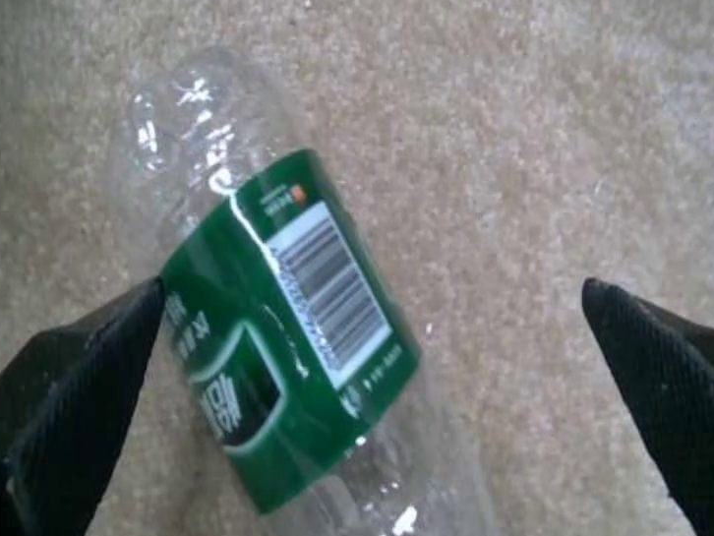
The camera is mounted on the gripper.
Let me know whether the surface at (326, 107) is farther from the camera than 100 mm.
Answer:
yes
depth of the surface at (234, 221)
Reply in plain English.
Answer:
It's about 135 mm away.
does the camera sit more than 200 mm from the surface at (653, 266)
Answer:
yes
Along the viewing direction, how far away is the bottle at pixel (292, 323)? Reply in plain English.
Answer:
It's roughly 136 mm from the lens.
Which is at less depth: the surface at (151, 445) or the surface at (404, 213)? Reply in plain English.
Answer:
The surface at (151, 445) is closer to the camera.
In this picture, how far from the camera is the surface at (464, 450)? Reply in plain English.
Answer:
The camera is 198 mm from the surface at (464, 450).
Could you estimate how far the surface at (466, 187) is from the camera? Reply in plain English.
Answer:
Close to 237 mm.
